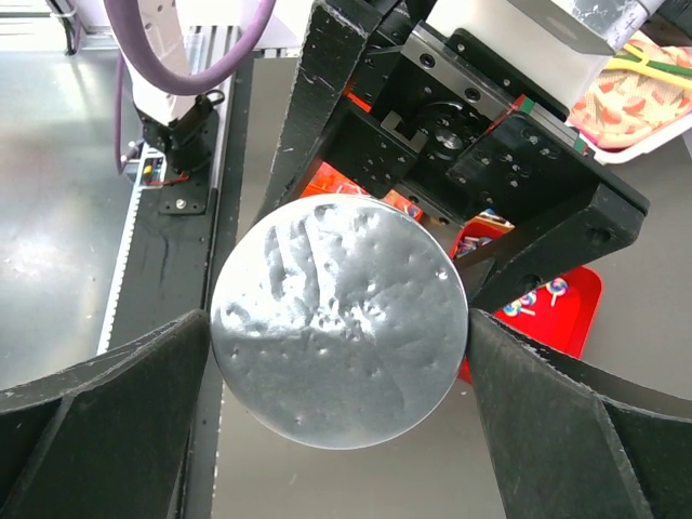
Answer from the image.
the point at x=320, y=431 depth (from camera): 5.5 inches
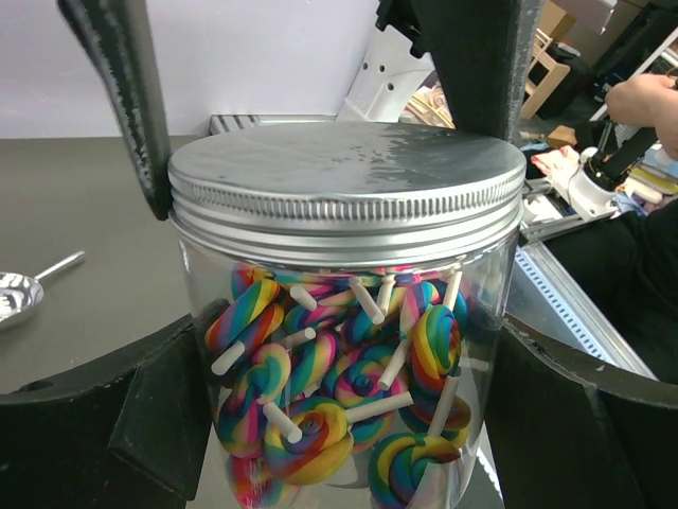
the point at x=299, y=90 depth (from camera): 31.1 inches
